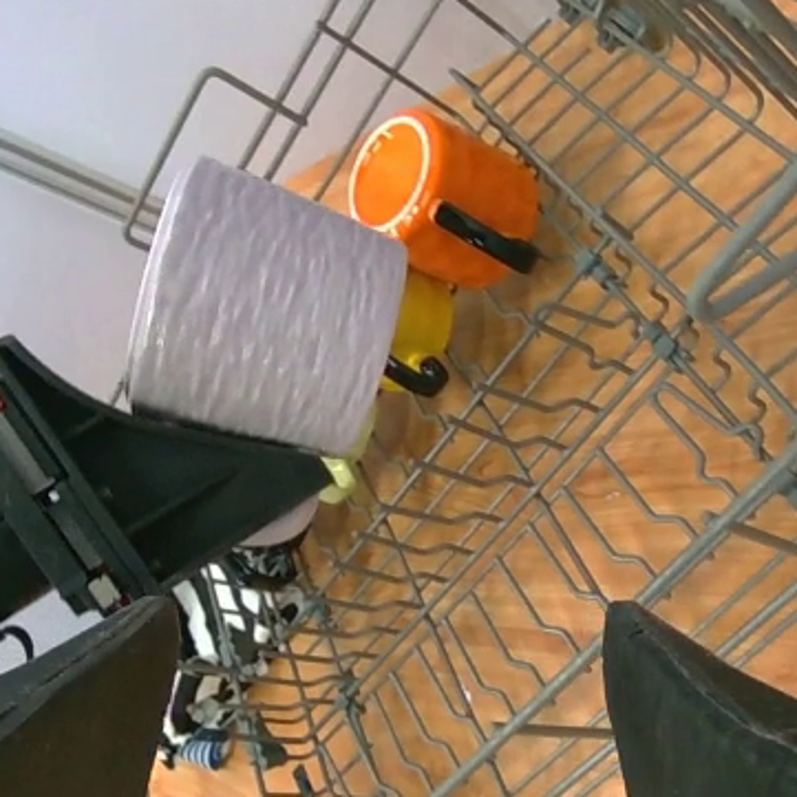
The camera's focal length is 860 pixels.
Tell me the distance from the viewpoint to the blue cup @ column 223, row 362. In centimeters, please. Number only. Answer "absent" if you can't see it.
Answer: absent
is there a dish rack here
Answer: Yes.
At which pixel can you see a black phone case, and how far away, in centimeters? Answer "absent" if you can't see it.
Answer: absent
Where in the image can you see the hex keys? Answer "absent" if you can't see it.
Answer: absent
